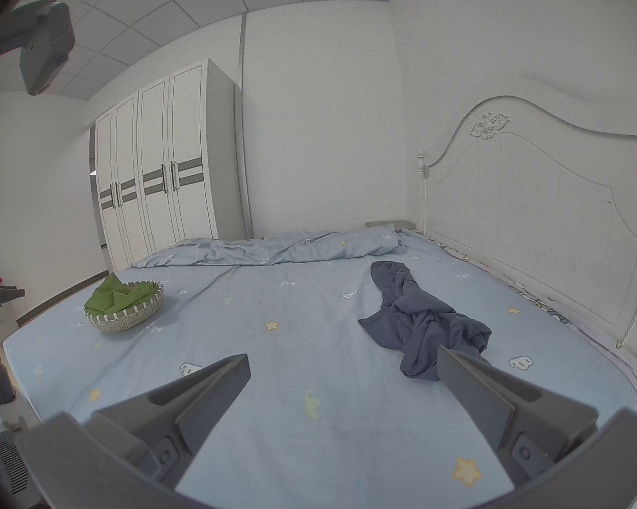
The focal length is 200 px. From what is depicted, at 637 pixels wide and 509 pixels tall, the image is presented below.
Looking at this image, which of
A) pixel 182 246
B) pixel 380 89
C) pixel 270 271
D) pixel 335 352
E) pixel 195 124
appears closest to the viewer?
pixel 335 352

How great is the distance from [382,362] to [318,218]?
1.694 metres

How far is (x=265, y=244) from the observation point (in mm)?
1069

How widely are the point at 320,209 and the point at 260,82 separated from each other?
142.7 cm

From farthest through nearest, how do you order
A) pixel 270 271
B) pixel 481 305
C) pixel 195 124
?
pixel 195 124 → pixel 270 271 → pixel 481 305

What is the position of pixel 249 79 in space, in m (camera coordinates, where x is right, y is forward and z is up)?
(-0.725, 1.593, 1.725)

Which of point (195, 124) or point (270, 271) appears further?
point (195, 124)

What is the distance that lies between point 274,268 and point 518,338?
845mm

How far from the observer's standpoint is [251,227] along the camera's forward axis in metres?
2.006

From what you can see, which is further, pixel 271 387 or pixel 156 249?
pixel 156 249

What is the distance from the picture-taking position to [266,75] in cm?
157.6

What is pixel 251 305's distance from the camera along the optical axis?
0.569 metres

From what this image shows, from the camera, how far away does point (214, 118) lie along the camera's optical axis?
1.378 m

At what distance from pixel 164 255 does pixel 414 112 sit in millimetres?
2008

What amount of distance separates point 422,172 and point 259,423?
146.0 cm

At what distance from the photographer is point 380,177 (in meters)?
1.769

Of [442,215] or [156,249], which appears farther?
[156,249]

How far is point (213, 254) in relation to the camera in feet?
3.368

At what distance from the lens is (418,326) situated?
0.325 meters

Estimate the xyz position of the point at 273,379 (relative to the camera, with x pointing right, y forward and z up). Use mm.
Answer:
(-79, 310, -212)

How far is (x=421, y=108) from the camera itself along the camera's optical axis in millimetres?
1124

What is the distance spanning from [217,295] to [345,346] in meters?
0.481

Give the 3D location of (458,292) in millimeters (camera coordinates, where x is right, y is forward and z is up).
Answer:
(406, 508, -113)
